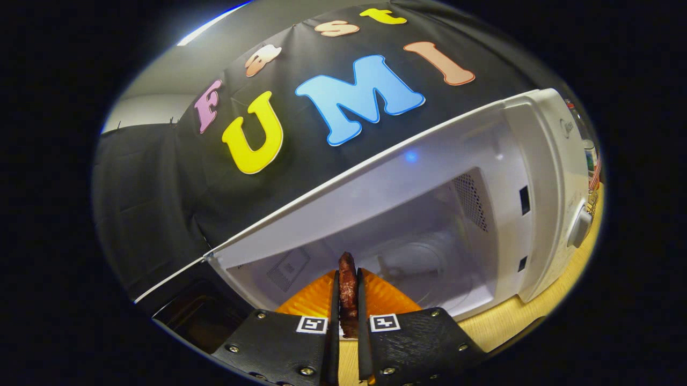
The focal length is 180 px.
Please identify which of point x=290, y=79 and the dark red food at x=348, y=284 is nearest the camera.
dark red food at x=348, y=284

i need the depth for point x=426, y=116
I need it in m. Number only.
0.402

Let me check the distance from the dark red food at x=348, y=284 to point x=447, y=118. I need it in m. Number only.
0.516

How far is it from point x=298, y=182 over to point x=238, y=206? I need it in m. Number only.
0.298

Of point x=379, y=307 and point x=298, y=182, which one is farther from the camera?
point x=298, y=182

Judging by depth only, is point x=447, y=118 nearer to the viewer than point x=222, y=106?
yes

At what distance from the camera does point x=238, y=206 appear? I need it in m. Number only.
0.587

